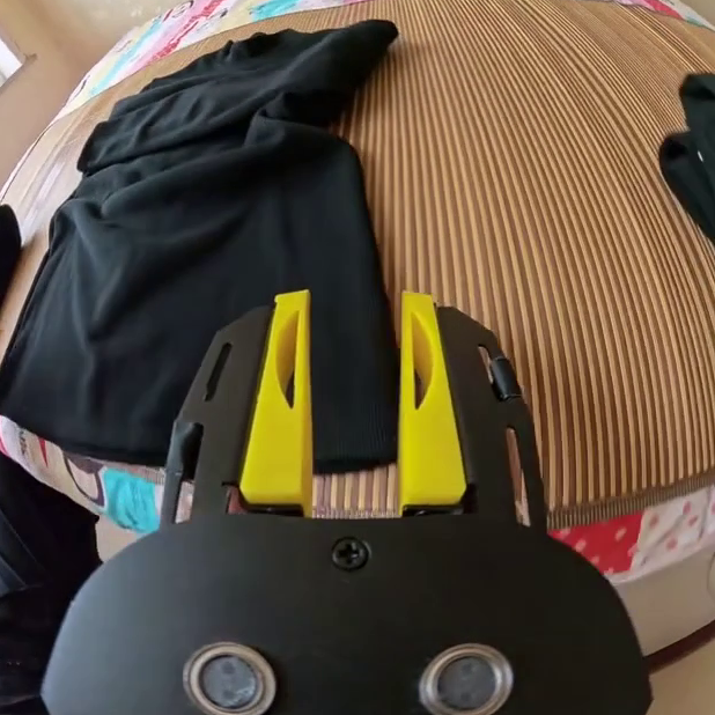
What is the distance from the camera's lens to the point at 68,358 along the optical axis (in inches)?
11.69

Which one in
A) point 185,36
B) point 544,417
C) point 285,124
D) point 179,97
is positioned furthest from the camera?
point 185,36

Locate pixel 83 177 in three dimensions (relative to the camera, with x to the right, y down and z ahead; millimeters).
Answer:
(-506, -305, 400)

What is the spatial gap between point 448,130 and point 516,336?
0.742 ft

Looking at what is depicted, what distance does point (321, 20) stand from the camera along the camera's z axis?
419mm

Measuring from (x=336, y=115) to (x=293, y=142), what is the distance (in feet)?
0.27

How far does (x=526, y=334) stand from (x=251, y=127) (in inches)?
13.74

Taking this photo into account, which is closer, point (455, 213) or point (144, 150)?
point (455, 213)

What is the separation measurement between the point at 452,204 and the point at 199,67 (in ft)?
1.99

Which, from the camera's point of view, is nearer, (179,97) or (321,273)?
(321,273)

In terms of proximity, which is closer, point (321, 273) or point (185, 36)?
point (321, 273)

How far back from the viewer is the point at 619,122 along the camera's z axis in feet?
0.76

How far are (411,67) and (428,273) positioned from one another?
0.33 m

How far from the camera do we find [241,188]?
0.30 m

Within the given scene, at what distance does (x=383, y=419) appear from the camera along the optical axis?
0.22 metres

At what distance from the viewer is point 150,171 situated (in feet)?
1.14

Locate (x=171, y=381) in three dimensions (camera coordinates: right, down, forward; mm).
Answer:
(-164, 26, 262)

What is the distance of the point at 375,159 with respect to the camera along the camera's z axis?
0.913 feet

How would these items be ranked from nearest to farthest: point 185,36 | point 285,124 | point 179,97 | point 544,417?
point 544,417 → point 285,124 → point 179,97 → point 185,36

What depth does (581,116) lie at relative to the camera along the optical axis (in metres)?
0.24

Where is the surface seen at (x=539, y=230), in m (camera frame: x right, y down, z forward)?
(0.150, -0.098, 0.225)

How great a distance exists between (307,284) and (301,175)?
0.13 metres

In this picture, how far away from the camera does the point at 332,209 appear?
0.27 meters
